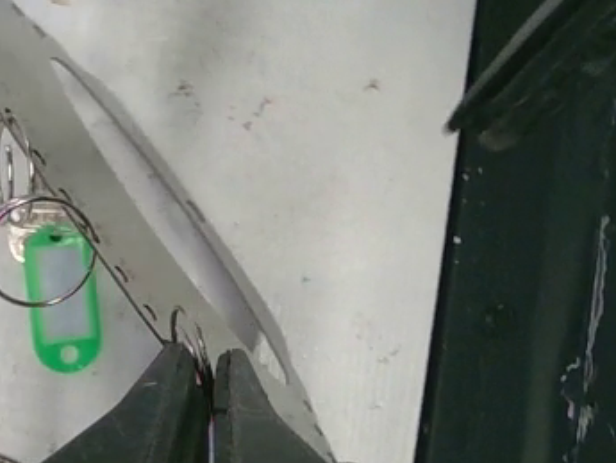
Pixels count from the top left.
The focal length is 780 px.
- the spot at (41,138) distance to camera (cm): 25.1
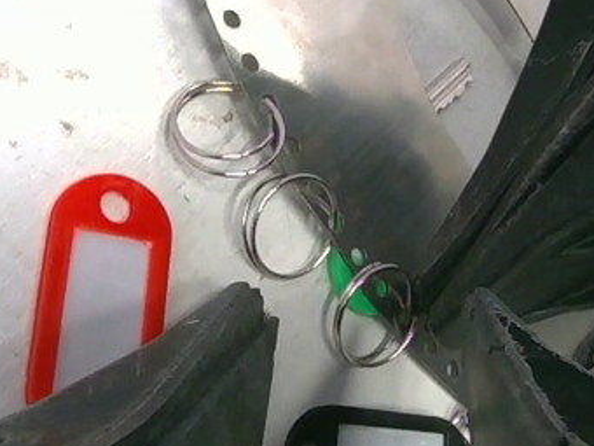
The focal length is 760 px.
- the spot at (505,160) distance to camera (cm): 14.4
